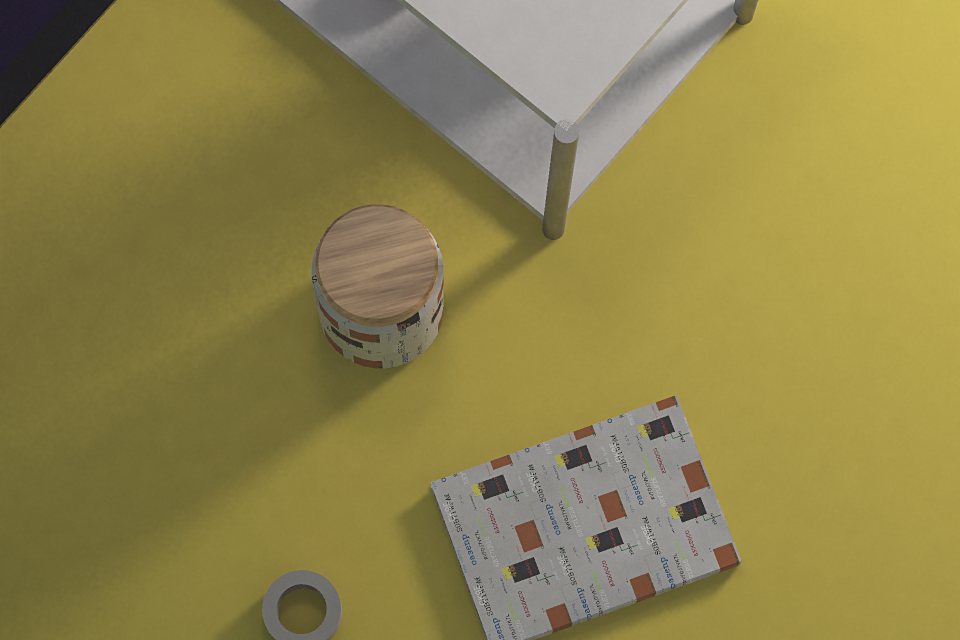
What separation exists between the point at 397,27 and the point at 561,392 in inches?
10.75

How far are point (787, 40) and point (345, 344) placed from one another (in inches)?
14.78

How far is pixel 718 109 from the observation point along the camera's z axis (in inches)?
70.10

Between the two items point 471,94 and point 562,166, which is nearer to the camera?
point 562,166

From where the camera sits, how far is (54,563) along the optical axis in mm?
1699

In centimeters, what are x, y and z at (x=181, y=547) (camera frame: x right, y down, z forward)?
(-19.3, 14.7, 170.3)

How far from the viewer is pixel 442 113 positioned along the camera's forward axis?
176.5 centimetres

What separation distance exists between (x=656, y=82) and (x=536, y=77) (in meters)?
0.224

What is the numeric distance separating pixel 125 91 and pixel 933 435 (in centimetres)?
58.7

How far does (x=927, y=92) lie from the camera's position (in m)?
1.785

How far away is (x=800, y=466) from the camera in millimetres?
1721

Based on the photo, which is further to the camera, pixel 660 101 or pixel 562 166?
pixel 660 101

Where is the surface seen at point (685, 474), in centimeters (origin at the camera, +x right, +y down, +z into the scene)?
(13.3, 10.0, 170.5)

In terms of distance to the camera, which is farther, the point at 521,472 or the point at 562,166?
the point at 521,472

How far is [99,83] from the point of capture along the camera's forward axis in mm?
1780

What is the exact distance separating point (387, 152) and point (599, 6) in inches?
9.73

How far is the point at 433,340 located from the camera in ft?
5.682

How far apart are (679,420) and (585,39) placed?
0.281 meters

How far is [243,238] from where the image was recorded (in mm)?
1754

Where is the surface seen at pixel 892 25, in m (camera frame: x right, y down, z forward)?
(0.282, -0.201, 1.797)

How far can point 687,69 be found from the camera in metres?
1.774
